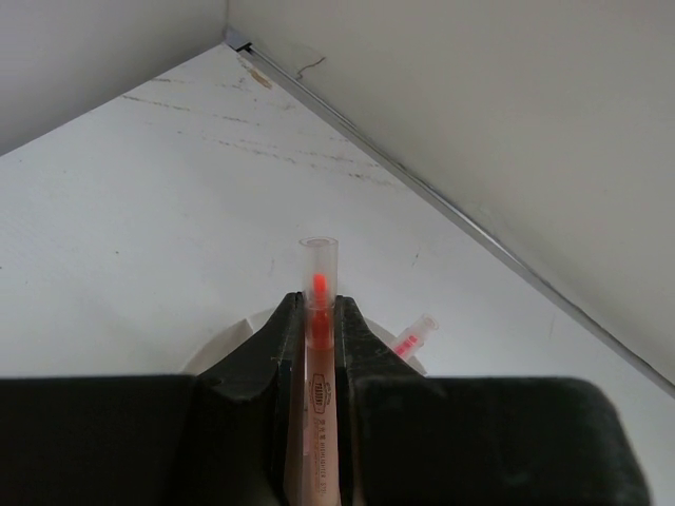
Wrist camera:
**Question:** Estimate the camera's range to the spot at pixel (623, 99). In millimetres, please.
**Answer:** 292

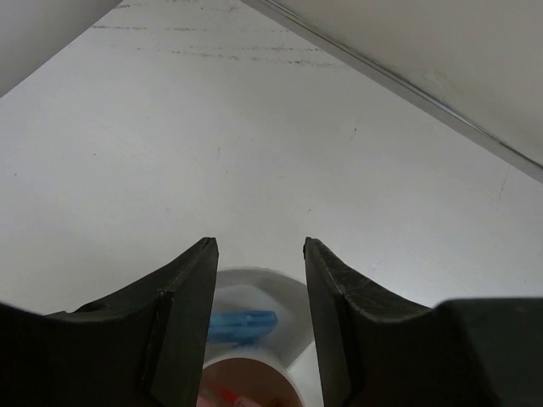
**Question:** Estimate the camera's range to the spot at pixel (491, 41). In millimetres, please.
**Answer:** 275

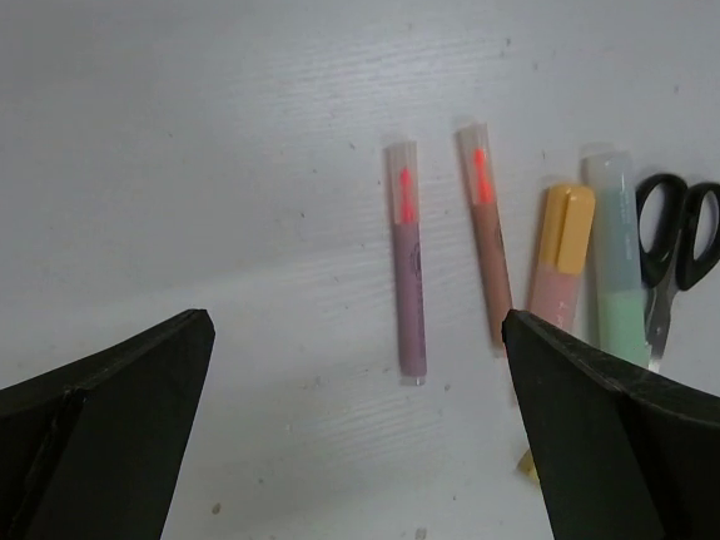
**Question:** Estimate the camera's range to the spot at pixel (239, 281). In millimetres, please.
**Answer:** 230

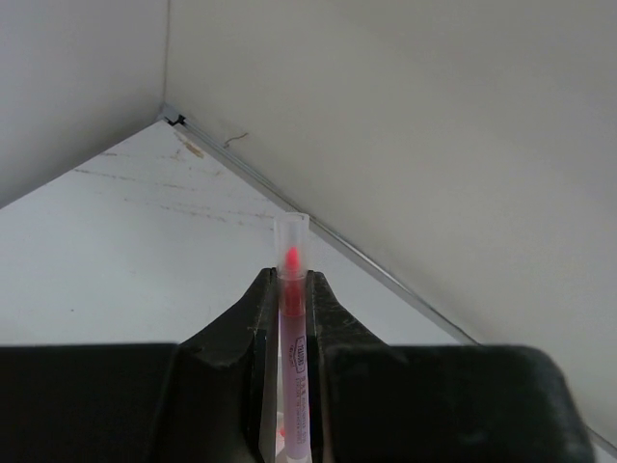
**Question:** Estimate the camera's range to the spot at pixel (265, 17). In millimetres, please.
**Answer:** 370

